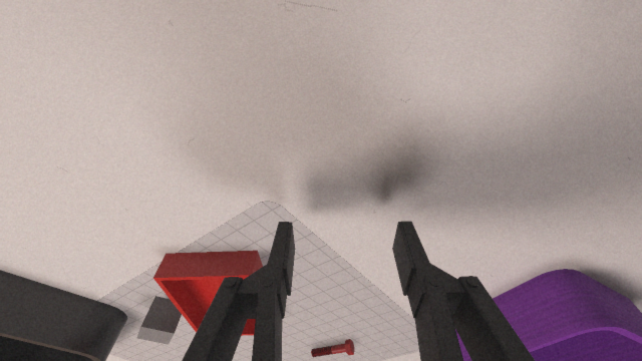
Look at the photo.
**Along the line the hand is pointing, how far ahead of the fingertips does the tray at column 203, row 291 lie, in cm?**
roughly 2.5 centimetres

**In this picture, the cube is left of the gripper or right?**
left

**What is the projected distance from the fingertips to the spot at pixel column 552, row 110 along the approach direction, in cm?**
roughly 2.4 centimetres

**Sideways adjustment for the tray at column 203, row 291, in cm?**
10.8 centimetres to the left

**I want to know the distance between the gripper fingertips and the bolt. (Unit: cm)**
roughly 20.2 centimetres

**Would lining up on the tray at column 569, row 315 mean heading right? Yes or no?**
yes

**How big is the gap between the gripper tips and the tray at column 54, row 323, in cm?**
roughly 24.5 centimetres

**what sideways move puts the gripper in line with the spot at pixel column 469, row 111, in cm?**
5.7 centimetres to the right

